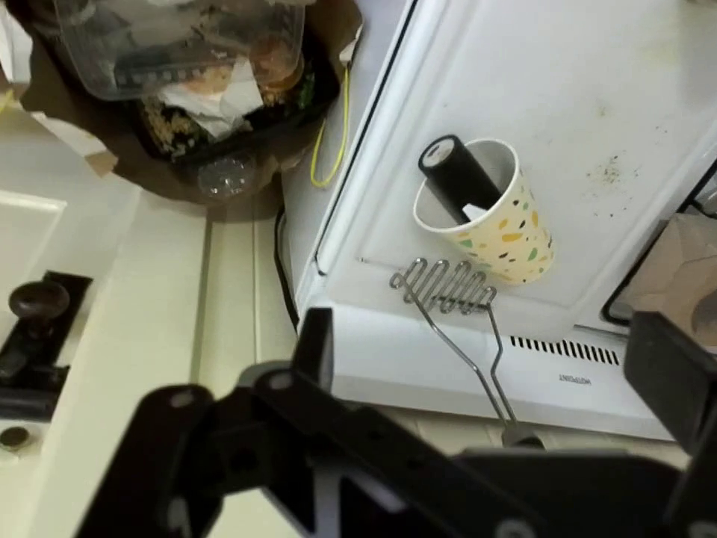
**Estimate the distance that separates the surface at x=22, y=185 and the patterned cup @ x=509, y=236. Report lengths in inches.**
About 26.1in.

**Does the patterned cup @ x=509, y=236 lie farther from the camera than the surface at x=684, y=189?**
No.

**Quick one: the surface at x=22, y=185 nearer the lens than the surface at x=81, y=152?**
No.

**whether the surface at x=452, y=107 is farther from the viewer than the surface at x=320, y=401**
Yes.

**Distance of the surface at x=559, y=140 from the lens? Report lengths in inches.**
About 18.0in.

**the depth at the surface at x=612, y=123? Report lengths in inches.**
About 18.0in.

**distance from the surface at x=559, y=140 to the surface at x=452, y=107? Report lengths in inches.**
About 4.0in.

